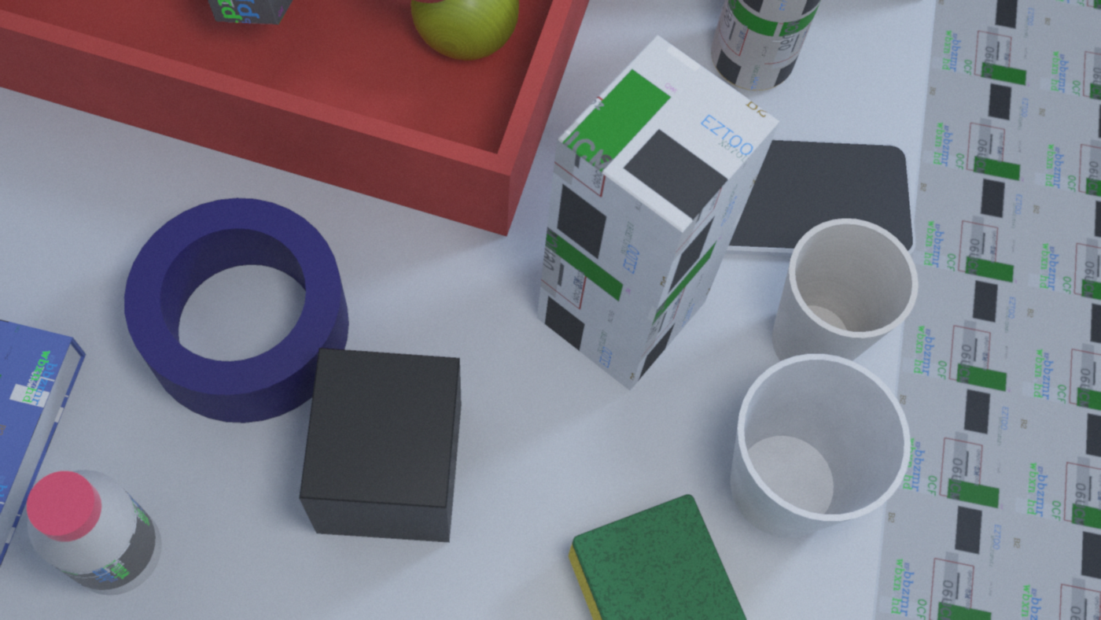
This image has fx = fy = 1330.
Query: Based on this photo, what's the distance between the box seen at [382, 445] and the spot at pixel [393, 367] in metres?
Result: 0.041 m
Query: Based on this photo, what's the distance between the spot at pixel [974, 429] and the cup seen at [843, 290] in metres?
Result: 1.063 m
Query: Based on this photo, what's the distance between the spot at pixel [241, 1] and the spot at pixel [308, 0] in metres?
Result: 0.092 m
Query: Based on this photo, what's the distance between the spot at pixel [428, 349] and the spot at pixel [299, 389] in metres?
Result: 0.078 m
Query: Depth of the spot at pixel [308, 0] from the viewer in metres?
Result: 0.825 m
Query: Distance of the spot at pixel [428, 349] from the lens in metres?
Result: 0.744 m
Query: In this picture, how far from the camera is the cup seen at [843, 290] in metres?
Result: 0.740 m
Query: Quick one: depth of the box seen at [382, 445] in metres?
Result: 0.643 m
